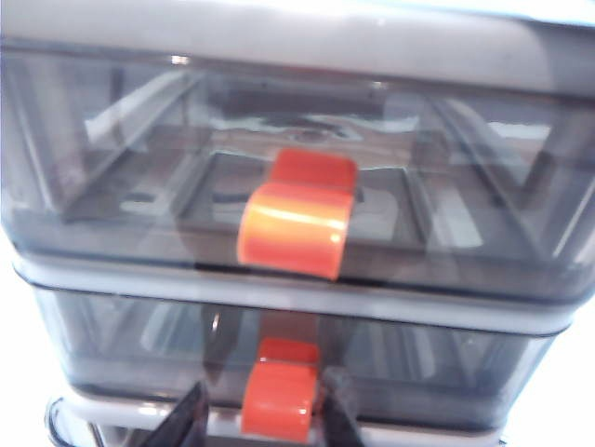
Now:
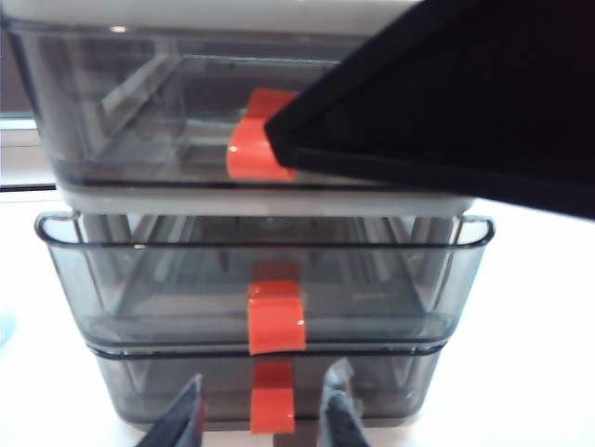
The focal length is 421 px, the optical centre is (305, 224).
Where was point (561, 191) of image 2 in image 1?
moved
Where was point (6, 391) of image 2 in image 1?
out of view
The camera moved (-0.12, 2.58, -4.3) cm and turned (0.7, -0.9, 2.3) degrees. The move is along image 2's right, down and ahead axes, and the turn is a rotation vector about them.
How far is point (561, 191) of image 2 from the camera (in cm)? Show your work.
Match in image 1: it moved, so can't triangulate
Depth by eye ≈ 6.4 cm
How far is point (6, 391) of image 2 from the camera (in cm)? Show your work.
Match in image 1: out of view, so can't triangulate
Depth by eye ≈ 19.0 cm
